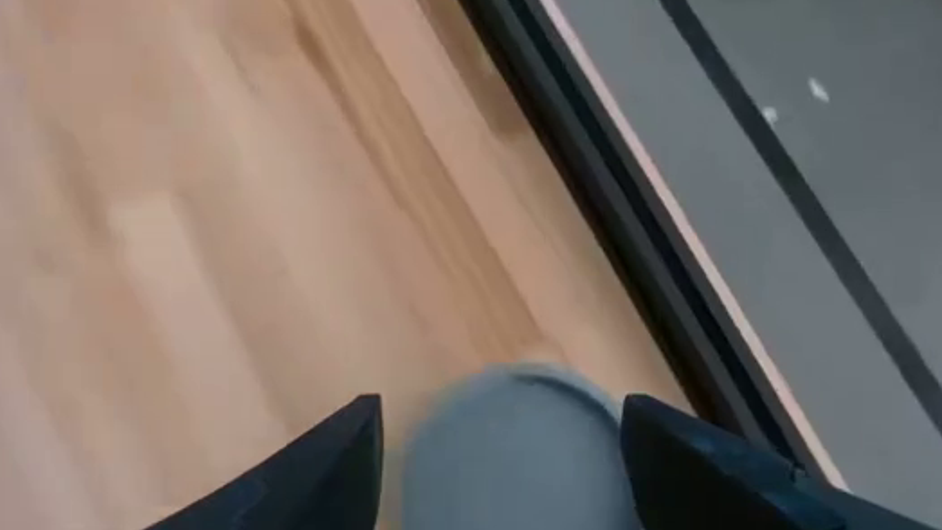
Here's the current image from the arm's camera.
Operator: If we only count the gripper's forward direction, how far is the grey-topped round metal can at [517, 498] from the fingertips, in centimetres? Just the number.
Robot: 2.6
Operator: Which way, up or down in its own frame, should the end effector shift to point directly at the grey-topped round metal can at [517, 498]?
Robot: down
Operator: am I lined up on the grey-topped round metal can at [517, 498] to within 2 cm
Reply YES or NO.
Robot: NO
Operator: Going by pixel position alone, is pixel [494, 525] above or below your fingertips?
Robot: below
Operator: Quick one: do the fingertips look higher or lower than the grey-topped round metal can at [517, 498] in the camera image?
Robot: higher
